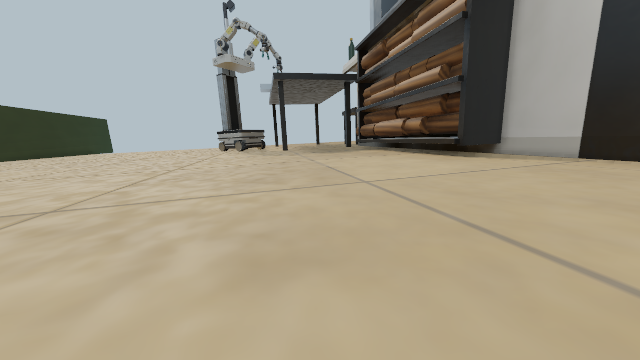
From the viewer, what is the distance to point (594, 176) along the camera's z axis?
524mm

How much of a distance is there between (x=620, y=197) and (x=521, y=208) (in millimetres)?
187

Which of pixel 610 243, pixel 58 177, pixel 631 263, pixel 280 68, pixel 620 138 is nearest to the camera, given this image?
pixel 631 263

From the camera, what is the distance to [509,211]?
328 mm

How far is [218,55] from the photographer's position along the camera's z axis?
8.142 feet

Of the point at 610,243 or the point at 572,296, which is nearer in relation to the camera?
the point at 572,296

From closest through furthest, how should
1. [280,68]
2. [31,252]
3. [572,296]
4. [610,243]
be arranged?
1. [572,296]
2. [610,243]
3. [31,252]
4. [280,68]

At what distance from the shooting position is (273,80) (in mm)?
2213

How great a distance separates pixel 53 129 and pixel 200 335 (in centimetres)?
539.6

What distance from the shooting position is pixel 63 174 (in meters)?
1.09

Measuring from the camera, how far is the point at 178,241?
0.28m

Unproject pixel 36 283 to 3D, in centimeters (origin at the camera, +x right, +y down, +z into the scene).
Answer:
(-25.3, 9.2, 20.4)

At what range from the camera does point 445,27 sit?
3.398ft

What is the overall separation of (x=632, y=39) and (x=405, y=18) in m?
1.09

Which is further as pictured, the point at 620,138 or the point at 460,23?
the point at 460,23

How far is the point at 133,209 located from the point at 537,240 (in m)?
0.61

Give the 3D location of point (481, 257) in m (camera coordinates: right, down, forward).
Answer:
(0.150, 0.072, 0.213)

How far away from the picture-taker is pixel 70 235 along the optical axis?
0.31 metres

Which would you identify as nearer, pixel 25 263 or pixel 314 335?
pixel 314 335

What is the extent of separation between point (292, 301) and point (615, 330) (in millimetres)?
193

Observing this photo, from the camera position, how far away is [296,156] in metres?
1.52

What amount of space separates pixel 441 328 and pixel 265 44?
2.82 meters

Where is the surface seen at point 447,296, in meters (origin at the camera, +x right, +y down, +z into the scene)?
(0.092, 0.084, 0.164)
